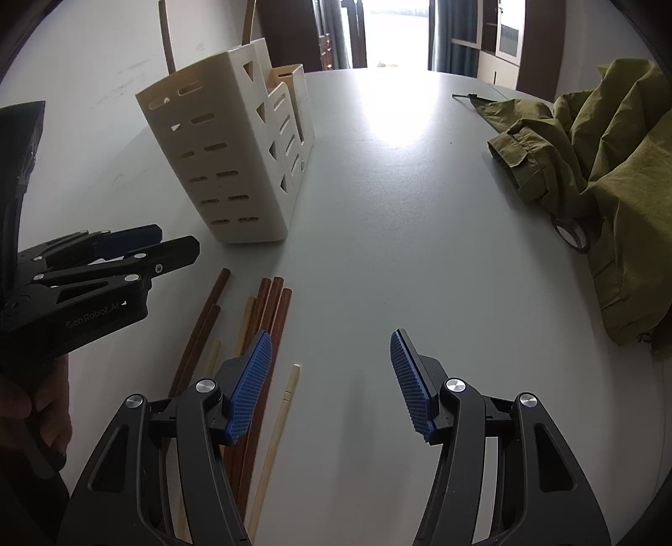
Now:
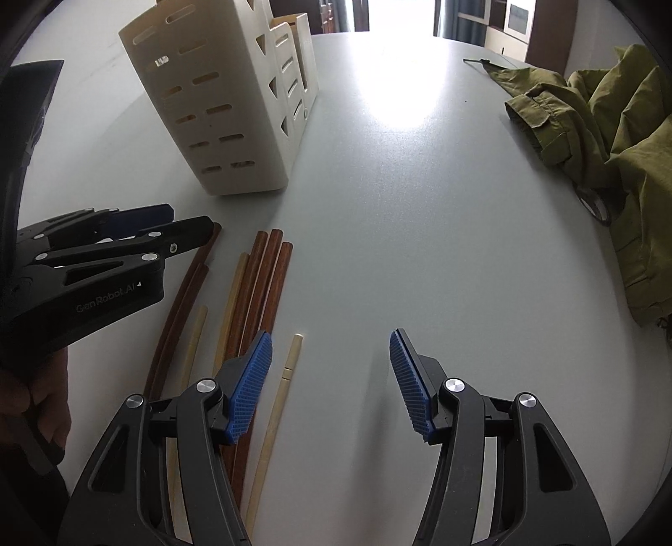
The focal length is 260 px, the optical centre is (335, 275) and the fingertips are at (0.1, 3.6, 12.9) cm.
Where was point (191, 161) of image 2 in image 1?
[202, 213]
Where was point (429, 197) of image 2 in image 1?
[416, 238]
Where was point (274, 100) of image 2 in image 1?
[273, 162]
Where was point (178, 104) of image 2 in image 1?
[191, 166]
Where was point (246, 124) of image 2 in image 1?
[250, 186]
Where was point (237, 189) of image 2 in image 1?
[243, 239]
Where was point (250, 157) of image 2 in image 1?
[254, 213]
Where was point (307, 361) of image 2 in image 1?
[305, 388]
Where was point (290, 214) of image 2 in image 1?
[290, 262]
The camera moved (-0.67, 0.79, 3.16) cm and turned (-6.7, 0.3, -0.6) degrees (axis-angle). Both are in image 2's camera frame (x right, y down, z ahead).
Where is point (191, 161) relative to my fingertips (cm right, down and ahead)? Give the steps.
Match in image 1: (202, 213)
Lens distortion: too large to triangulate
Depth ≈ 15.5 cm
Right of the camera ≈ -10.6 cm
Down from the camera ≈ -8.4 cm
Offset = (right, down, depth) − fingertips = (-10.6, -8.4, 15.5) − (0.1, 3.6, 12.9) = (-10.7, -12.0, 2.6) cm
Is that point where the fingertips would close? no
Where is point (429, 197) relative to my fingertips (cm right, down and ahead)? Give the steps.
Match in image 1: (416, 238)
Lens distortion: too large to triangulate
Depth ≈ 17.4 cm
Right of the camera ≈ 6.9 cm
Down from the camera ≈ -5.7 cm
Offset = (right, down, depth) − fingertips = (6.9, -5.7, 17.4) − (0.1, 3.6, 12.9) = (6.8, -9.3, 4.5) cm
Is that point where the fingertips would close? no
